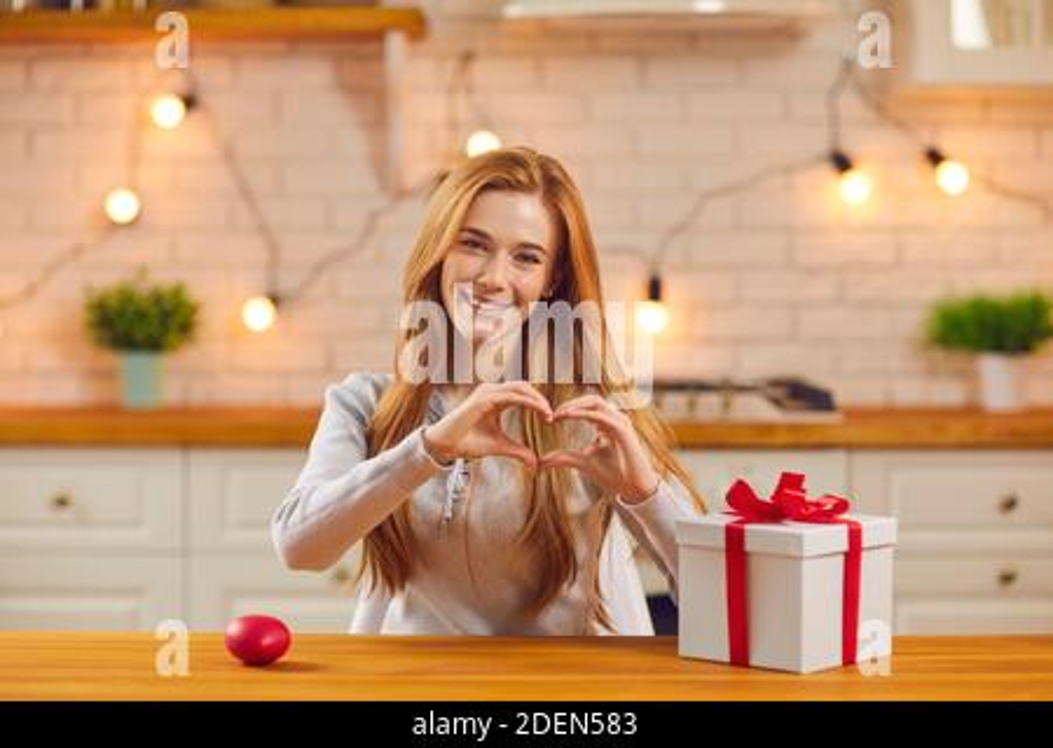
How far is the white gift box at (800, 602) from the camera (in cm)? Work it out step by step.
Edge pixels: (677, 594), (893, 593)
True size ≈ 20.5 cm
Size in pixels = √((893 − 677)² + (594 − 593)²) = 216 px
Focal length ≈ 1830 px
Distance from the camera = focal length × true size / size in pixels = 1830 × 20.5 / 216 = 173.7 cm
